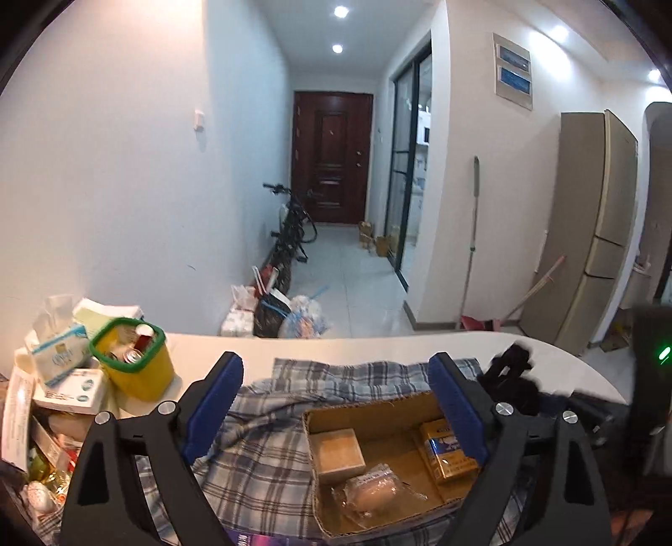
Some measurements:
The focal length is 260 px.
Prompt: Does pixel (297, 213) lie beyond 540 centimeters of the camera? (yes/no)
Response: no

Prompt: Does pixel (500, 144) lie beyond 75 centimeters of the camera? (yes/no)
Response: yes

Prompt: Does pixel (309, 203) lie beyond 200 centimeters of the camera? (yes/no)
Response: yes

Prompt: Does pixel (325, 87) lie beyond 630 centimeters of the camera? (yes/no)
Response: no

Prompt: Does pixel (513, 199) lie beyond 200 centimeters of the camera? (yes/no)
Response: no

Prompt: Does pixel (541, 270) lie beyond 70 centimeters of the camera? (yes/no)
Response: yes

